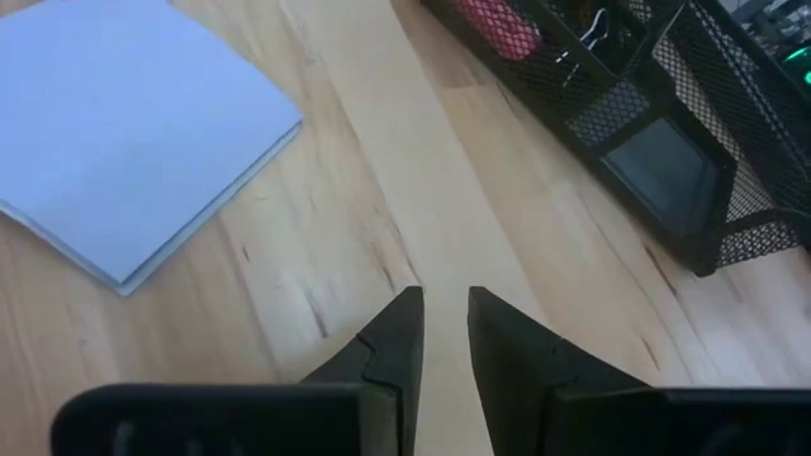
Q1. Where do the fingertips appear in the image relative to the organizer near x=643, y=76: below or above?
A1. below

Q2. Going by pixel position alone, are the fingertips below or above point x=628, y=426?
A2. above

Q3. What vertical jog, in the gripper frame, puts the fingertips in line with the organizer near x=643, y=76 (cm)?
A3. up by 5.6cm

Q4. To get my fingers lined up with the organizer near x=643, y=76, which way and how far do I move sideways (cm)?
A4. right by 8.7cm

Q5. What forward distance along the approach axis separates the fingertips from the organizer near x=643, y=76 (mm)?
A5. 84mm

